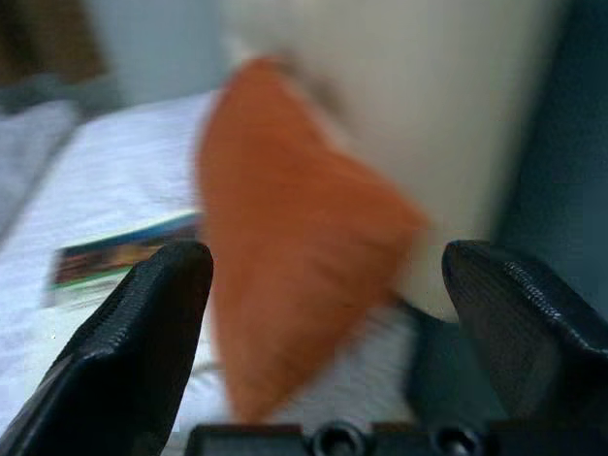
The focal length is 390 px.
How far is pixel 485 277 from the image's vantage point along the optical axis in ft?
0.267

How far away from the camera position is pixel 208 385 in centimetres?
38.8

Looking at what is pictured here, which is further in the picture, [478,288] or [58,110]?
[58,110]

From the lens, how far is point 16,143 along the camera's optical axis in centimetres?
81.4

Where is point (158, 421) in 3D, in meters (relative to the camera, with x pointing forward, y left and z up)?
(0.071, 0.026, -0.035)

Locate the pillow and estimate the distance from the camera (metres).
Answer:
(293,259), 0.295 metres

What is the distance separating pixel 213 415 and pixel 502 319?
36.2 cm

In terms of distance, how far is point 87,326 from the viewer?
0.063 metres

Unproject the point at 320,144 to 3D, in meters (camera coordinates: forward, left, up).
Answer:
(0.344, -0.015, 0.074)

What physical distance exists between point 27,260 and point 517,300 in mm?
631

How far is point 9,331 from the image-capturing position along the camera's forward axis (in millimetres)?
441

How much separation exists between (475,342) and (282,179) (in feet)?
0.867

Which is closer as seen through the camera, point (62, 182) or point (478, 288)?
point (478, 288)

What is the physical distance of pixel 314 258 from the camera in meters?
0.283

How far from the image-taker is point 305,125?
37.2cm

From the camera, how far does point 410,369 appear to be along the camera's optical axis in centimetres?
44.7

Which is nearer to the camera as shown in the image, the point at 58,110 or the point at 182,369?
the point at 182,369

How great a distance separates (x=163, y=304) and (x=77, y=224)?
623 millimetres
